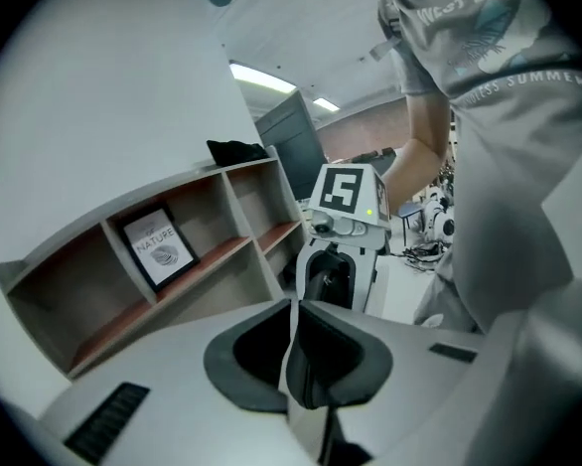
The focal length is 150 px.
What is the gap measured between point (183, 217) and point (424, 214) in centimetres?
223.7

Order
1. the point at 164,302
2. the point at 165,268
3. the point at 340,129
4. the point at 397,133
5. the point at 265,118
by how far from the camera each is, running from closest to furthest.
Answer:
1. the point at 164,302
2. the point at 165,268
3. the point at 265,118
4. the point at 397,133
5. the point at 340,129

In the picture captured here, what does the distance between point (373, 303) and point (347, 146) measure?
4.960m

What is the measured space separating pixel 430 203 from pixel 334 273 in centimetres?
210.3

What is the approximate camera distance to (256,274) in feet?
1.838

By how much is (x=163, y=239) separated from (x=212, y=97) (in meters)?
0.589

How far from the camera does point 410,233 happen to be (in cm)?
173.5

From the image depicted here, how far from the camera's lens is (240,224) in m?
0.446

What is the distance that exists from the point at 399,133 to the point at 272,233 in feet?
16.248

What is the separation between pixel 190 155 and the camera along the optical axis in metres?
0.409

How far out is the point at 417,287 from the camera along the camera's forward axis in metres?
1.067

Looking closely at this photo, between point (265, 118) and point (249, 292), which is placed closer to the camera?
point (249, 292)

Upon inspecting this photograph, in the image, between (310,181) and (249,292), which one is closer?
(249,292)

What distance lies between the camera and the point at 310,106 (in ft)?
10.174

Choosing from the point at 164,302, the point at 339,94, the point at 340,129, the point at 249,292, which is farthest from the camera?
the point at 340,129

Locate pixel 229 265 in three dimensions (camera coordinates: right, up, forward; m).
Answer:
(-0.220, -0.119, 0.514)

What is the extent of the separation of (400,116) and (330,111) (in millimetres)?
2067

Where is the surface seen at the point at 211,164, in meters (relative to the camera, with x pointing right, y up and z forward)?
(-0.286, 0.243, 0.468)

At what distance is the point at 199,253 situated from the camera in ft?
1.423

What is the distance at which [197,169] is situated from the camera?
0.429m

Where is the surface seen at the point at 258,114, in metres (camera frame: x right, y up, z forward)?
(-0.698, 2.528, 2.649)

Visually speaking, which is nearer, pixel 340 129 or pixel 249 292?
pixel 249 292

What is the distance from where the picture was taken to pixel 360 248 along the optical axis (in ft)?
0.556
